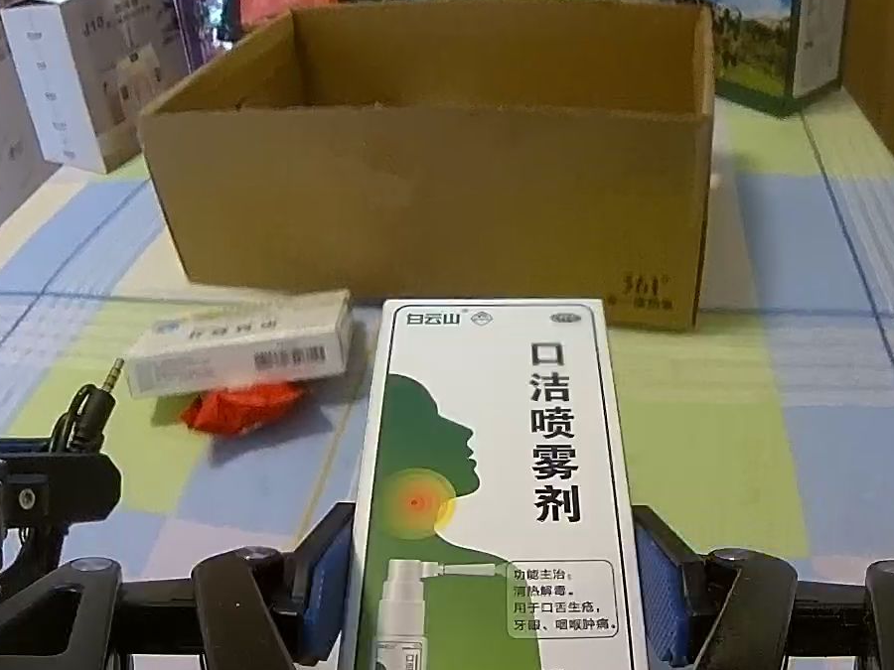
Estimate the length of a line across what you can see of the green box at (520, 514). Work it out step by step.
True span ≈ 4.9 cm
Edge pixels: (357, 510), (630, 517)
Span in pixels = √((630 - 357)² + (517 - 510)²) = 273 px
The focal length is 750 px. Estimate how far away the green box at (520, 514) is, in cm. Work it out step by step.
Depth = focal length × true span / span in pixels = 750 × 4.9 / 273 = 13.5 cm
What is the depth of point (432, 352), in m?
0.158
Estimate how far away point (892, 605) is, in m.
0.074
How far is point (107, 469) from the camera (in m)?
0.186
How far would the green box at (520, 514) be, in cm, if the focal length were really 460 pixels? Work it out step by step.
Depth = focal length × true span / span in pixels = 460 × 4.9 / 273 = 8.3 cm
